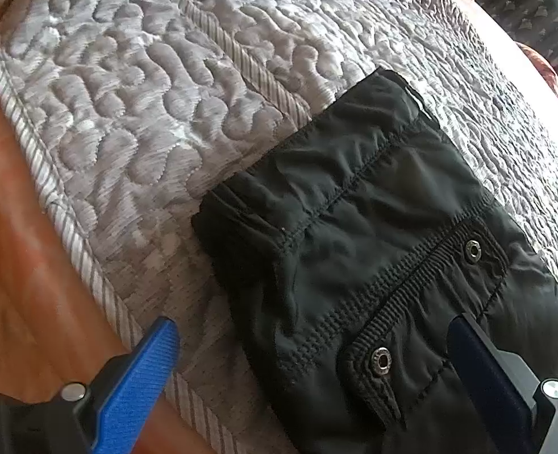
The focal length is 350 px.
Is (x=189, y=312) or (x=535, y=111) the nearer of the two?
(x=189, y=312)

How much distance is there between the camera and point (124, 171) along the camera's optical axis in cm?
15.3

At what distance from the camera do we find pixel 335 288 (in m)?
0.14

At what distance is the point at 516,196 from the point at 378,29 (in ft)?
0.75

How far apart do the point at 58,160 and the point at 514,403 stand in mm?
194

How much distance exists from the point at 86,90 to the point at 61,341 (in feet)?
0.42

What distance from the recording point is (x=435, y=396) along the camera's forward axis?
132 mm

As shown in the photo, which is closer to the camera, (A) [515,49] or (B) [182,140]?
(B) [182,140]

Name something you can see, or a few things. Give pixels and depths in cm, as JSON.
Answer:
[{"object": "black padded pants", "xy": [386, 287], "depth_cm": 14.5}, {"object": "grey quilted bedspread", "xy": [154, 71], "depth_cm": 18.4}]

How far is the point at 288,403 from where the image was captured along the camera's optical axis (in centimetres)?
11.4

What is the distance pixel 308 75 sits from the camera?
0.22m

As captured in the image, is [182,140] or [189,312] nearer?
[189,312]

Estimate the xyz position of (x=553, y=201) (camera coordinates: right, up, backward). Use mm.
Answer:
(374, 33, -369)

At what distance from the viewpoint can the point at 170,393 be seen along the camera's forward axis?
0.411 ft

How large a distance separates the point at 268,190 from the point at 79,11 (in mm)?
175

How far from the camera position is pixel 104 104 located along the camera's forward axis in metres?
0.16

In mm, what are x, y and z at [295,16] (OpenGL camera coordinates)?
(9, 167, -241)

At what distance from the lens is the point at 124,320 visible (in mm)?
129
